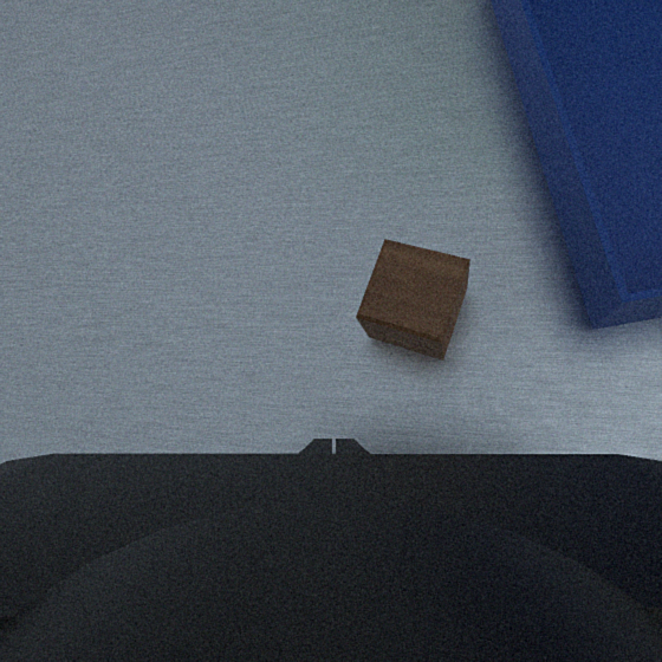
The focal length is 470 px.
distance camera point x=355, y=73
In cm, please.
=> 24.6 cm
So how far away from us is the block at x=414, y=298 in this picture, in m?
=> 0.171 m
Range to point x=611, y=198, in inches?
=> 7.6 in
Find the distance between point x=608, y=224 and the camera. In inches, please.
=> 7.5 in
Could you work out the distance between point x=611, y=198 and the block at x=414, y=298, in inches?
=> 3.9 in
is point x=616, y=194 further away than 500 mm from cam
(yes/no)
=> No
